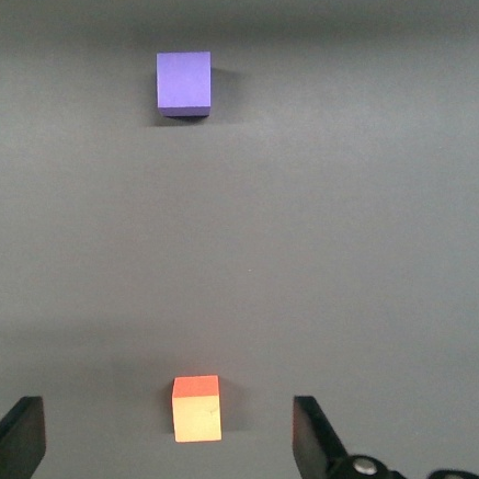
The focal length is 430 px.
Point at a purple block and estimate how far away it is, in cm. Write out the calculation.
Position in the image: (181, 72)
Edge pixels: (157, 85), (209, 83)
Span in pixels = √((209 - 157)² + (85 - 83)²) = 52 px
True span ≈ 6.0 cm
Depth = focal length · true span / span in pixels = 430 · 6.0 / 52 = 49.6 cm
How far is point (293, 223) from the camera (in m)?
0.55
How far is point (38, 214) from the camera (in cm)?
56.5
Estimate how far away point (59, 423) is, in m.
0.61
